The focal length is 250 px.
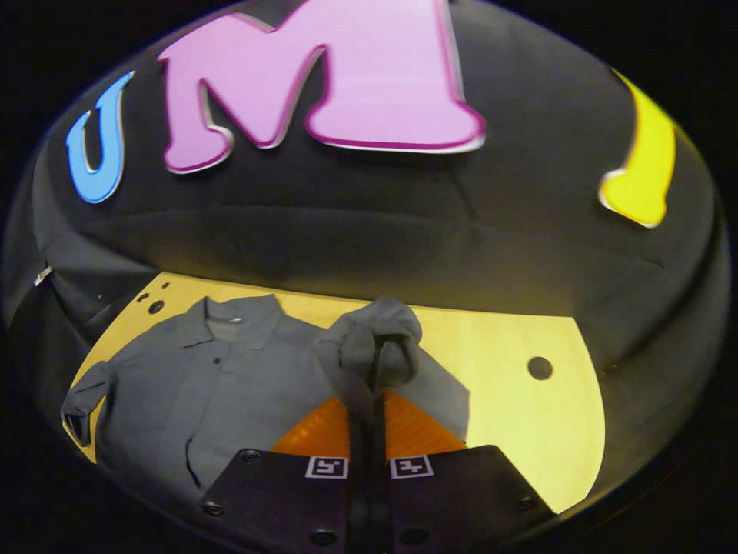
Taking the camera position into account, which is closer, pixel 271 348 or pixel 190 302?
pixel 271 348

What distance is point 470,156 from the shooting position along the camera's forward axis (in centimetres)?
17.5

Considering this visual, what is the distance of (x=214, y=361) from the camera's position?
0.265 metres

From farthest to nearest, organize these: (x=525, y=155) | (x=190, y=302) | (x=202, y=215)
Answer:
1. (x=190, y=302)
2. (x=202, y=215)
3. (x=525, y=155)

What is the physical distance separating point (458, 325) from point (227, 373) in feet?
1.055

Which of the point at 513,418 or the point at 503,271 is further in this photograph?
the point at 503,271

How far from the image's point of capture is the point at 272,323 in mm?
327

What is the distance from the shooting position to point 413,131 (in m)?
0.165

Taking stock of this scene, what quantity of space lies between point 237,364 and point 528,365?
0.379 m

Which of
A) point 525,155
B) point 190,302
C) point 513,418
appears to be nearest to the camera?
point 525,155

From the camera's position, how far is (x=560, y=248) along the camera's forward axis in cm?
23.4

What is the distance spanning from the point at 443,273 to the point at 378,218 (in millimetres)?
127

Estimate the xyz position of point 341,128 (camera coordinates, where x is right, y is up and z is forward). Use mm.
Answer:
(-22, 140, 169)

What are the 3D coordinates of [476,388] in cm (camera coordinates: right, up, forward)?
(12.5, -14.6, 24.0)

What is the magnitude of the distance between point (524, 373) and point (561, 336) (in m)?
0.113

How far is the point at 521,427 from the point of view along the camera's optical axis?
185mm

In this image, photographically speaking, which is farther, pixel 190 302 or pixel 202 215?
pixel 190 302

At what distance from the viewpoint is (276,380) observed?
252mm

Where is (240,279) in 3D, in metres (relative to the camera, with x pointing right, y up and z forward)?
(-0.241, -0.005, 0.418)

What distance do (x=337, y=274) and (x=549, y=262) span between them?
0.296 m

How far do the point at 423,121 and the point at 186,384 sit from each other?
0.414 metres

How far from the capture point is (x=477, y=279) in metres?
0.315

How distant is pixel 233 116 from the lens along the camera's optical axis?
15.4cm
